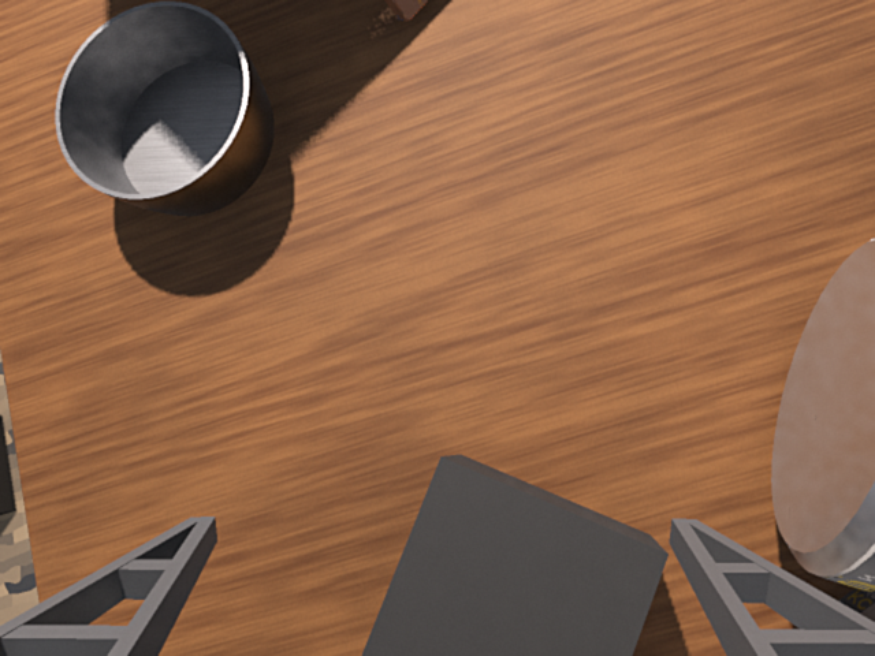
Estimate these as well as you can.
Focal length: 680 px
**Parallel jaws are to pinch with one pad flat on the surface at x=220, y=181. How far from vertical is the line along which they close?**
84°

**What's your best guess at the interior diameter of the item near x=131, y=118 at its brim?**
68 mm

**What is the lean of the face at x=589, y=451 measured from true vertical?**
90°

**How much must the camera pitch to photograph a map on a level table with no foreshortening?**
14°

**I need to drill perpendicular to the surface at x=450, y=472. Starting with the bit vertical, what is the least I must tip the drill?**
0°

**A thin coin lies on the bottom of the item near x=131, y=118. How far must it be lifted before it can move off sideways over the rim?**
28 mm

